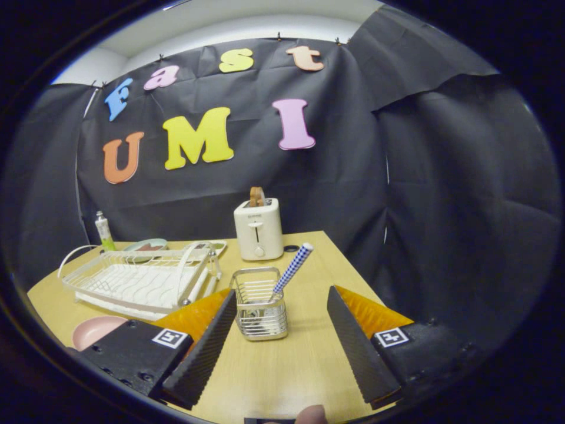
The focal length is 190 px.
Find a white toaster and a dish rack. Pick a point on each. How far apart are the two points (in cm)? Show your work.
White toaster: at (258, 228), depth: about 49.0 cm
Dish rack: at (143, 282), depth: about 35.7 cm
Gap across the image: about 33.7 cm
Depth gap = 49.0 - 35.7 = 13.3 cm
Total distance = sqrt(gap across the image^2 + depth gap^2) = sqrt(33.7^2 + 13.3^2) = 36.2 cm
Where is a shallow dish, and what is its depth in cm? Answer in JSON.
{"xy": [146, 245], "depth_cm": 65.0}
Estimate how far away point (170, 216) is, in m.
0.800
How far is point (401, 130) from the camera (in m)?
0.599
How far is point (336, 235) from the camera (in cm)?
88.6
